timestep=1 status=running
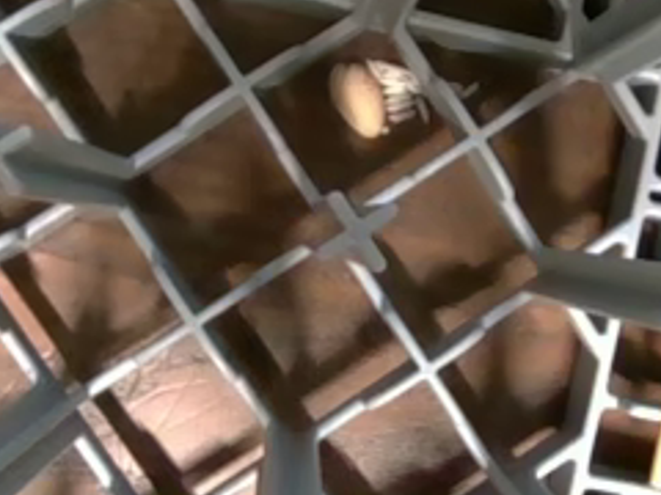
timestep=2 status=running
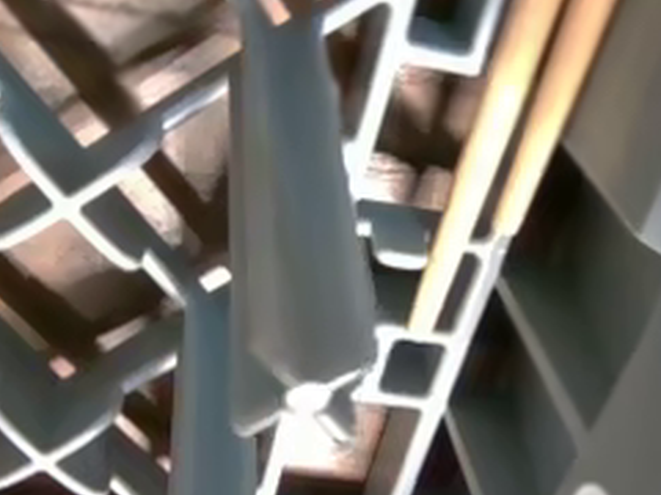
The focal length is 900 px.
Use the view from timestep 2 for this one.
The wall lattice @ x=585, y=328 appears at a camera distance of 0.146 m.
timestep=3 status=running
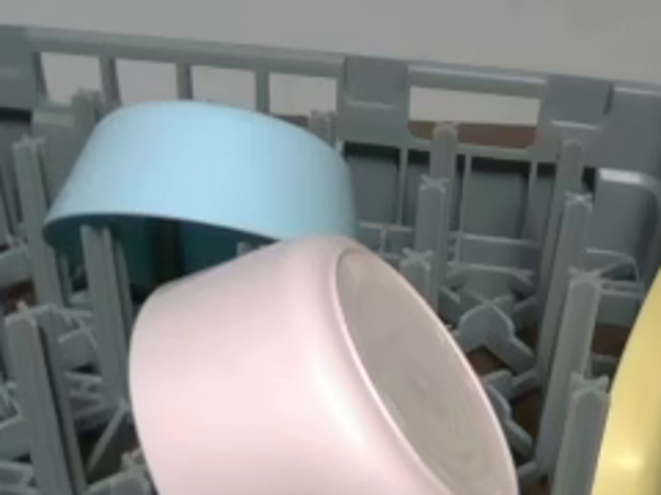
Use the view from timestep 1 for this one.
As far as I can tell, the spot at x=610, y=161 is 0.225 m from the camera.
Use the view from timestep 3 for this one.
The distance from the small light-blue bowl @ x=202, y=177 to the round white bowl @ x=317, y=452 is 0.111 m.
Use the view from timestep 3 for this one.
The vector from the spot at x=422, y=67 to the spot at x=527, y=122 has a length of 0.058 m.
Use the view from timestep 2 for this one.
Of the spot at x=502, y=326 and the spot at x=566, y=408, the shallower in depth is the spot at x=566, y=408.
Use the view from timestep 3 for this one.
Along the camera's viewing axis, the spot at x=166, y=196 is 0.256 m out.
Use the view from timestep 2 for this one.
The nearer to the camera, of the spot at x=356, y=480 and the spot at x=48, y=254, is the spot at x=48, y=254.
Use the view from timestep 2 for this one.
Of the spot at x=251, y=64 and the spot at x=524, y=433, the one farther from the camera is the spot at x=524, y=433.
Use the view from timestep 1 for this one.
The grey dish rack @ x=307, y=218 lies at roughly 0.223 m from the camera.
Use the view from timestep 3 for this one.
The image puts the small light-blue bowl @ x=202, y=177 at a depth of 0.262 m.
